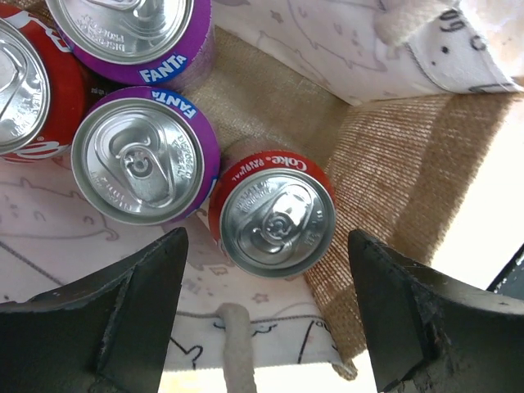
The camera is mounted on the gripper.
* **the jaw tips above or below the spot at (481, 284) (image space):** Above.
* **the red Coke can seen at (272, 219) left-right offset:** 0.2 cm to the right.
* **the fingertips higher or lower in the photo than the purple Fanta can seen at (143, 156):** Lower.
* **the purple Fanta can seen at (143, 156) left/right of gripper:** Left.
